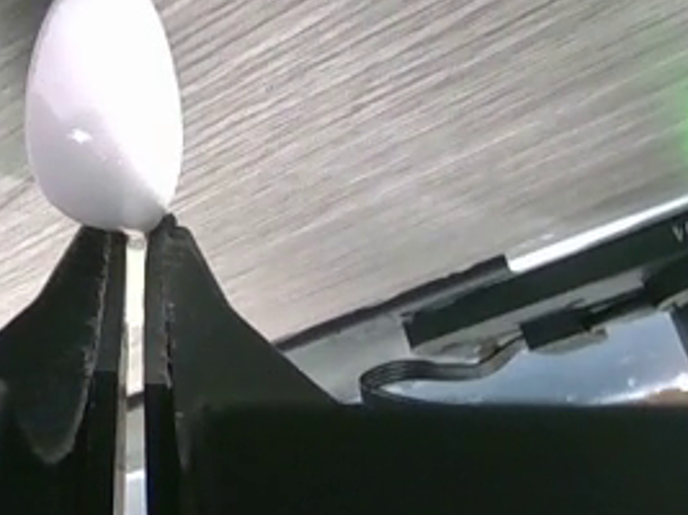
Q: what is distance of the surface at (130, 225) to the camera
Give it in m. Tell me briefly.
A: About 0.132 m from the camera.
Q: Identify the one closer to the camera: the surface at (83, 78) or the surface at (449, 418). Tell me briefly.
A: The surface at (449, 418) is nearer the lens.
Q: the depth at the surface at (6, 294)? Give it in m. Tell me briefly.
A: Approximately 0.191 m.
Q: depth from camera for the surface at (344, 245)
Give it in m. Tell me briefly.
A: The depth is 0.225 m.
